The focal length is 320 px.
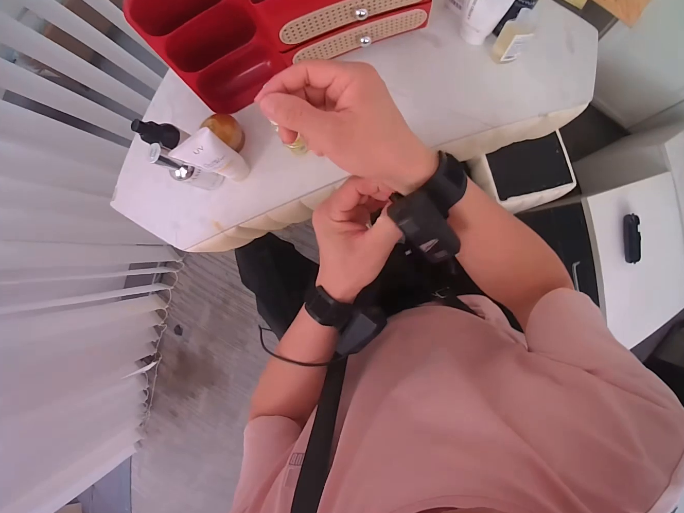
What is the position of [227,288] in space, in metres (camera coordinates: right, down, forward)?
(-0.440, 0.122, 1.153)

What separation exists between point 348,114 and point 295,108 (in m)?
0.04

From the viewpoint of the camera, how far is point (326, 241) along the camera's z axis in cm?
31.6

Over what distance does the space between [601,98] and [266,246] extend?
54.18 inches

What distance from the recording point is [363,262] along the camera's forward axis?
12.06 inches

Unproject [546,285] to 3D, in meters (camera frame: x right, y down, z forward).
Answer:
(0.223, 0.033, 0.292)

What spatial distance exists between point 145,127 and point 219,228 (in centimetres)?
18.2

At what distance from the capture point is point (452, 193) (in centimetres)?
24.8

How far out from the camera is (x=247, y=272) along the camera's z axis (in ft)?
2.26

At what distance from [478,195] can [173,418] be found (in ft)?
4.71

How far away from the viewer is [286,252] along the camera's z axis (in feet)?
2.07

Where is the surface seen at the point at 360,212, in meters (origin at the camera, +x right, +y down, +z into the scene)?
(0.019, -0.045, 0.325)

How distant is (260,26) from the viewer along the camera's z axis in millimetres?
282

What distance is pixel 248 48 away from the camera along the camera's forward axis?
0.33 meters

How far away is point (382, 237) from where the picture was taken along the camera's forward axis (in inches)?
11.59

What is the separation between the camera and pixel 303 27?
29.7 cm

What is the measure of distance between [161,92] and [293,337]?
462 millimetres
